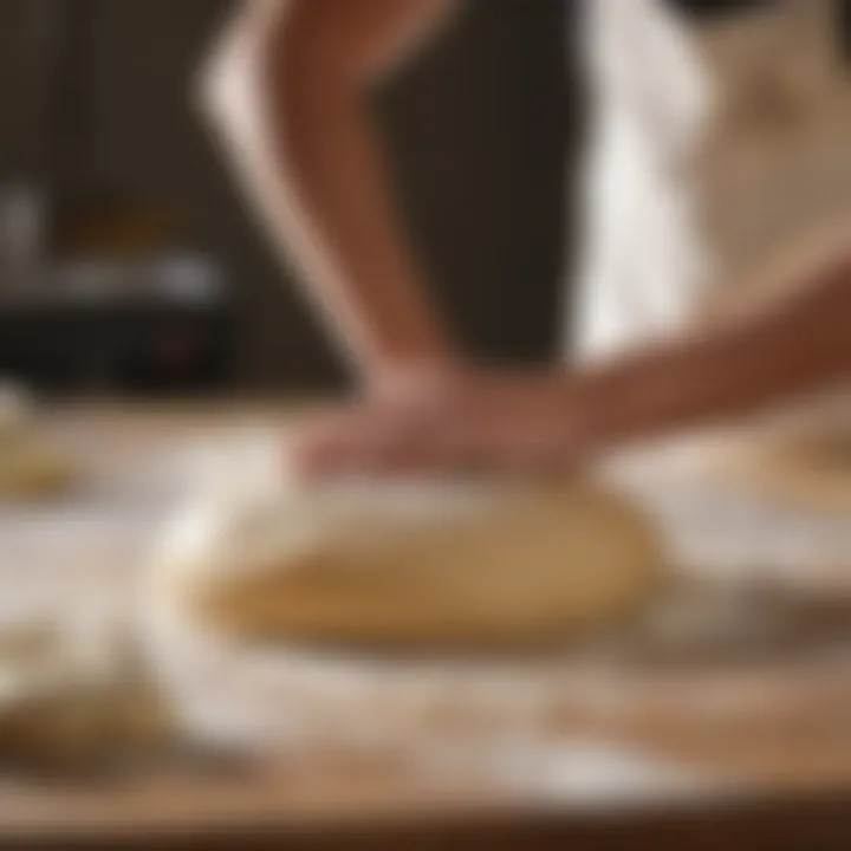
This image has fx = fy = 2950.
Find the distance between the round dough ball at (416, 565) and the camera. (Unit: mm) Roughly 1725 millimeters from the viewpoint.
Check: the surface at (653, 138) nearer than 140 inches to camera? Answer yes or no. yes
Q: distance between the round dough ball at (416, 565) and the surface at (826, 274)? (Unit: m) They're about 0.331 meters apart.
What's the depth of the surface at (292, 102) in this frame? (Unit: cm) Roughly 216.6 centimeters from the viewpoint.
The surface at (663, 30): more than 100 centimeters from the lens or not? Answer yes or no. yes
